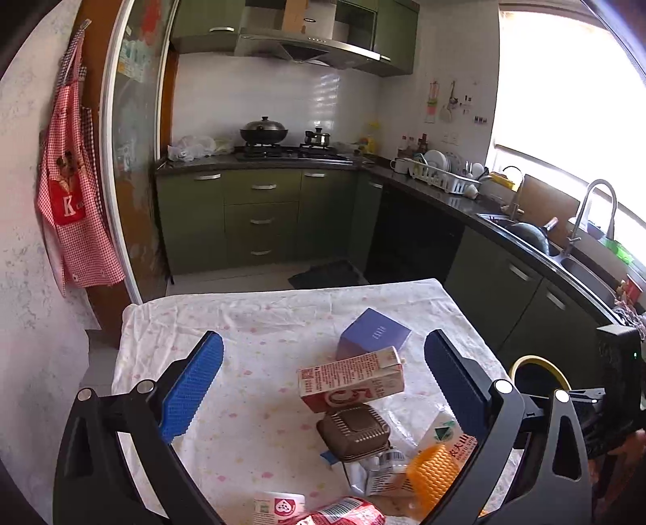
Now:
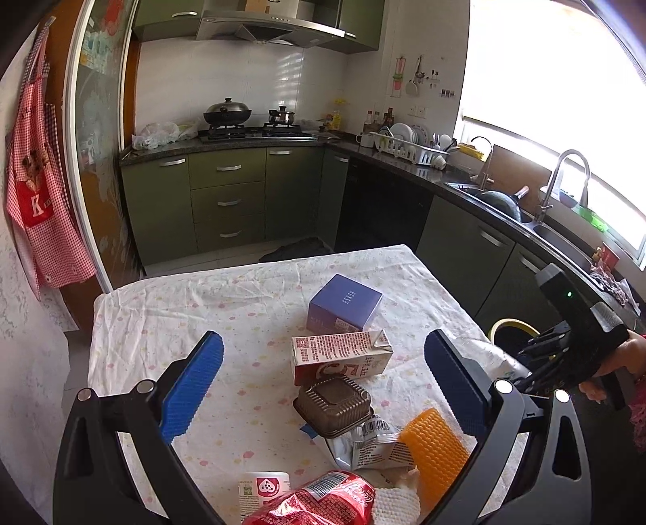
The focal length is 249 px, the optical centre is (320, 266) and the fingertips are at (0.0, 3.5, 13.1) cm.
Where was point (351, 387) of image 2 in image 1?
[374, 419]
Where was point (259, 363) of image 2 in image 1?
[285, 389]
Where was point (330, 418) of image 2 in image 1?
[350, 444]
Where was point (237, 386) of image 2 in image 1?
[262, 409]
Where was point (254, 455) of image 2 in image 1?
[273, 476]
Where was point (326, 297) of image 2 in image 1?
[357, 331]
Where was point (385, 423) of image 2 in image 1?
[401, 454]
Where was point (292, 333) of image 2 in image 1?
[319, 361]
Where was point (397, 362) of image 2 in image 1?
[419, 397]
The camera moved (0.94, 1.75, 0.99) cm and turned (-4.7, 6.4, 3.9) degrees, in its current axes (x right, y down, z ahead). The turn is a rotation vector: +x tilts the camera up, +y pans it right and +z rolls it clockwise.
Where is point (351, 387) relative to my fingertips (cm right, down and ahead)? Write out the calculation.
In image 1: (374, 419)
Lens distortion: too large to triangulate
Depth ≈ 23.9 cm
Right of the camera ≈ 3.3 cm
Down from the camera ≈ 12.8 cm
Offset = (right, down, depth) - fingertips = (3.3, 12.8, 23.9) - (0.0, 3.5, 13.1) = (3.3, 9.3, 10.8) cm
Is that point where the fingertips would close? no
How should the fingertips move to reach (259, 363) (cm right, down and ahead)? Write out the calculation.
In image 1: (285, 389)
Lens distortion: small
Without the rotation = (285, 389) rotated by (4.7, -6.4, -3.9) degrees = (266, 370)
Parallax in x = 266 - 259 = 7 px, too small to triangulate
Depth ≈ 29.1 cm
Right of the camera ≈ -7.8 cm
Down from the camera ≈ 12.2 cm
Offset = (right, down, depth) - fingertips = (-7.8, 12.2, 29.1) - (0.0, 3.5, 13.1) = (-7.8, 8.7, 16.0) cm
Is that point where the fingertips would close? no
